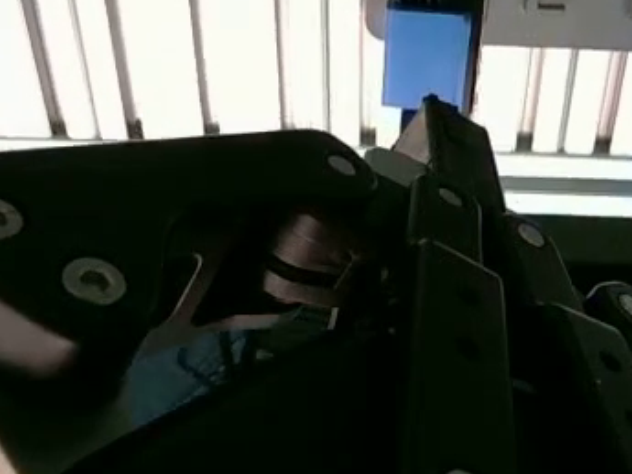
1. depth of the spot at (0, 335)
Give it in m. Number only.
0.074
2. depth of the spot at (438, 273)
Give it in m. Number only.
0.094
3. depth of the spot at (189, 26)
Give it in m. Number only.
0.345
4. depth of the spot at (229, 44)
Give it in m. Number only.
0.349
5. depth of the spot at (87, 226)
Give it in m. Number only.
0.083
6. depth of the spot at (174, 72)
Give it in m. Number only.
0.360
